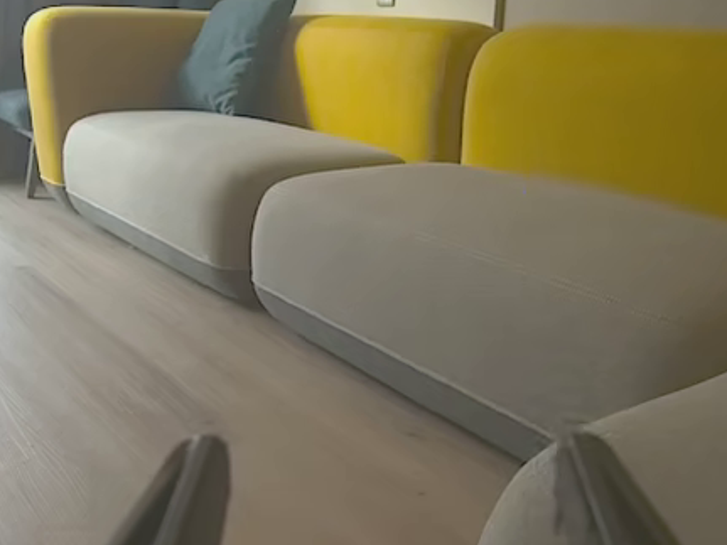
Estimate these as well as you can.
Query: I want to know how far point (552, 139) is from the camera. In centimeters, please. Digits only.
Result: 182.2
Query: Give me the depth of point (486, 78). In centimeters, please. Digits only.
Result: 198.7
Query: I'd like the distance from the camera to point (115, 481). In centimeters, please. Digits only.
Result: 121.3
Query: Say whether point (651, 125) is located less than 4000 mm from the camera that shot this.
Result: yep
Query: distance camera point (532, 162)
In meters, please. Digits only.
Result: 1.877
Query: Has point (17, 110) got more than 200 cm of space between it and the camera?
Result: yep
